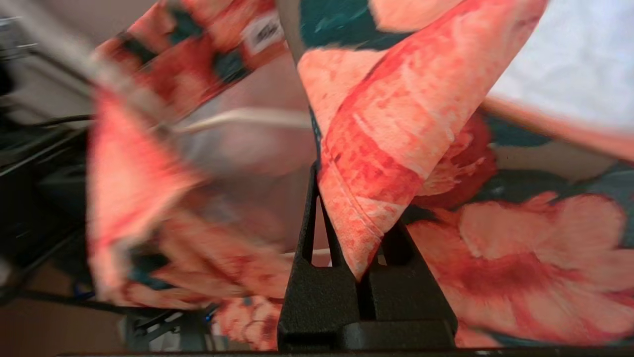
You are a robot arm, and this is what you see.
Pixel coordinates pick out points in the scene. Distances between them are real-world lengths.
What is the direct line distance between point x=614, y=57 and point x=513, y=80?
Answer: 0.110 metres
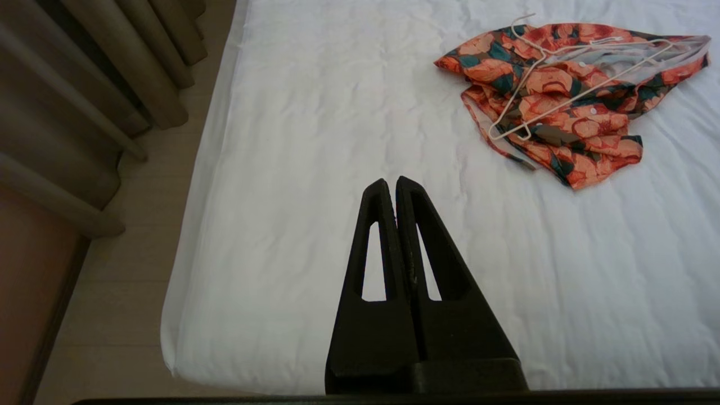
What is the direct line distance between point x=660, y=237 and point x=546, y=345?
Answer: 0.256 metres
